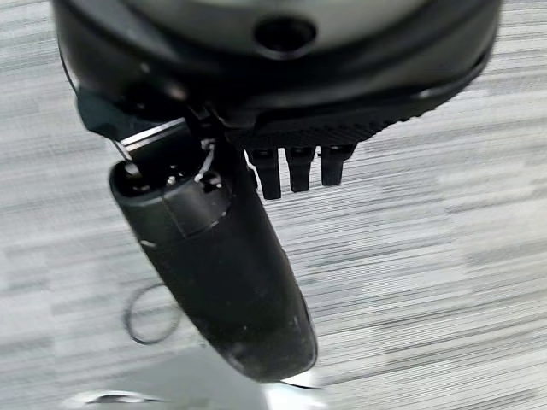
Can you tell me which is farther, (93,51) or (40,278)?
(40,278)

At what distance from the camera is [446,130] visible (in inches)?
26.06

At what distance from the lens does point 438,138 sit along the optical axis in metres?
0.658

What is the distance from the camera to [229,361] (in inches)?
4.30

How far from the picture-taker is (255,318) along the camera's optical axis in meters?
0.084

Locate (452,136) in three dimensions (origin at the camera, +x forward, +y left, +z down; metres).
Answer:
(0.660, -0.459, -0.193)

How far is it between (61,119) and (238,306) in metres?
0.793

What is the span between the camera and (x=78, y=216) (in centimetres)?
58.9

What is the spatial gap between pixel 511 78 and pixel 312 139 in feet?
3.130

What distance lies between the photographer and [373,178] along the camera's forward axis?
639mm

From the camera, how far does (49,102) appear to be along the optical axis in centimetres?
63.9

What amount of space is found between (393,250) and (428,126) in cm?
33.3

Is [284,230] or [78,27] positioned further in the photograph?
[284,230]

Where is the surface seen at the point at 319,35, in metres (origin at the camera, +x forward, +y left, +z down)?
(0.041, -0.007, -0.028)

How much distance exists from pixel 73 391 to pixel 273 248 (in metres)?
0.706

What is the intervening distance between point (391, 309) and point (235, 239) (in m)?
0.642

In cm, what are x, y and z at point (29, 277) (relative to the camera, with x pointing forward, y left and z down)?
(57.0, 54.5, 14.8)

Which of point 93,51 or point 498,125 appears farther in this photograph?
point 498,125

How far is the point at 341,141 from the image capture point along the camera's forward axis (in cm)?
6.5

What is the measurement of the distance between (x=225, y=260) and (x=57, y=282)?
0.695 meters

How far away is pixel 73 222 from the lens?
1.925 feet
